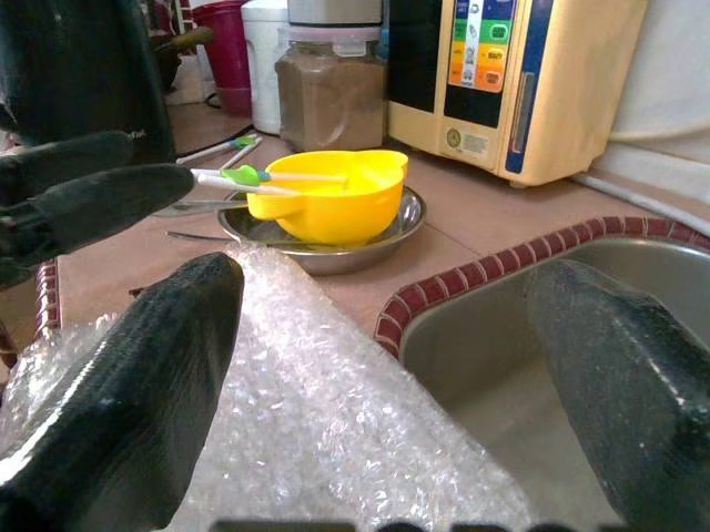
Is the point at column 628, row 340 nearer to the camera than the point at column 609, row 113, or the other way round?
the point at column 628, row 340
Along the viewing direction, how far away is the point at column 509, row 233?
roughly 38.2 cm
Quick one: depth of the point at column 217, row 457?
roughly 16.3 cm
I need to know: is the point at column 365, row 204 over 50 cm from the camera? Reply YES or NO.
NO
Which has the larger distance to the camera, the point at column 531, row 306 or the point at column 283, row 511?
the point at column 283, row 511
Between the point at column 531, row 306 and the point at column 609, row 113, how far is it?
roughly 43.7 cm
